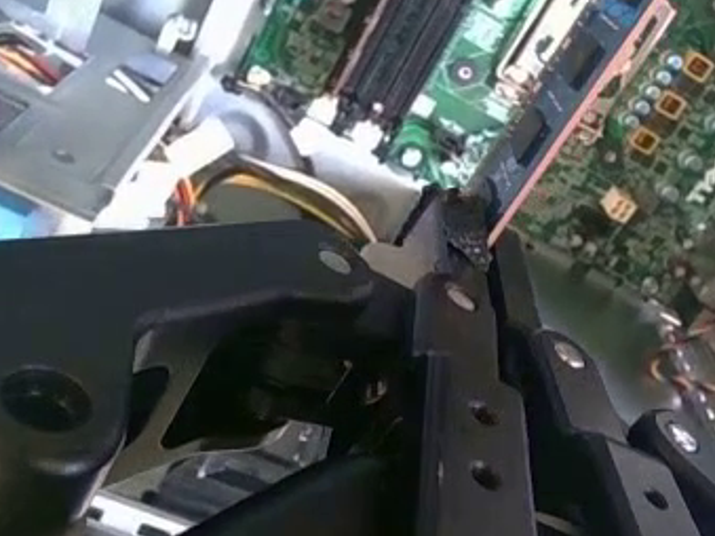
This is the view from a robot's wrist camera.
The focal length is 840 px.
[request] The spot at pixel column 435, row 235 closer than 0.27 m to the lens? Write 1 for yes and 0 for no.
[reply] 1
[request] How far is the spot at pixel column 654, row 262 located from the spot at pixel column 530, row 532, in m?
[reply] About 0.334 m, straight-line.
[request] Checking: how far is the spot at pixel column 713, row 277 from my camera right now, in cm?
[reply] That's 36.9 cm.
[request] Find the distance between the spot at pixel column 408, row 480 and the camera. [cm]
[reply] 8.1 cm, roughly.
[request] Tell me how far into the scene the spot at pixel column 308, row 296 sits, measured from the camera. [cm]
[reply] Depth: 10.3 cm.
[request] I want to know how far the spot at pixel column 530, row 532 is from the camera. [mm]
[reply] I'd say 76 mm.
